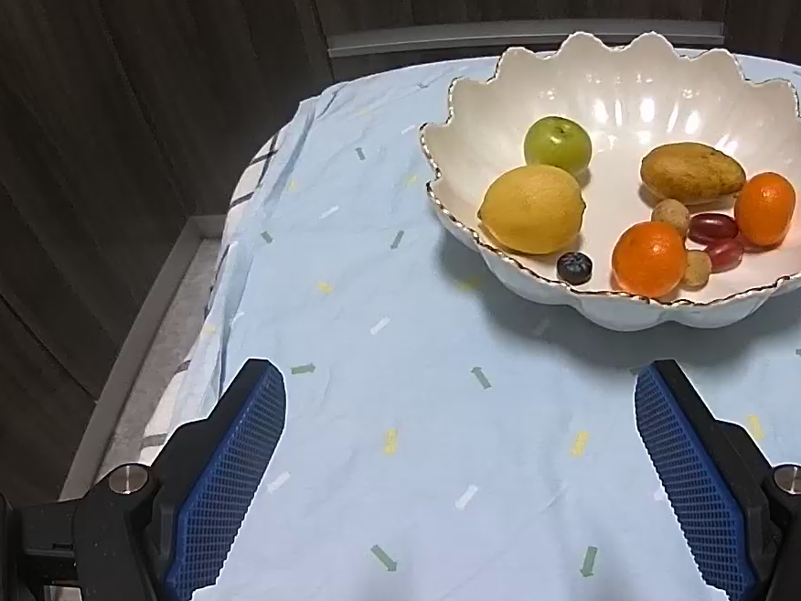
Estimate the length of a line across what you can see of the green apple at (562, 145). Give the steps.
Real size ~ 4.8 cm
Opposite edges: (524, 135), (592, 153)
Apparent size = sqrt((592 - 524)**2 + (153 - 135)**2) = 70 px
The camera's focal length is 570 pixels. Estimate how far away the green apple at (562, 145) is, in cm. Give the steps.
Depth = focal length * real size / apparent size = 570 * 4.8 / 70 = 39.1 cm
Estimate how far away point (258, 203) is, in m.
0.416
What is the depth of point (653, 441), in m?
0.105
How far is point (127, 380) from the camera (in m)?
0.819
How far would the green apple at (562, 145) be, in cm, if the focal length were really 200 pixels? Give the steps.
Depth = focal length * real size / apparent size = 200 * 4.8 / 70 = 13.7 cm
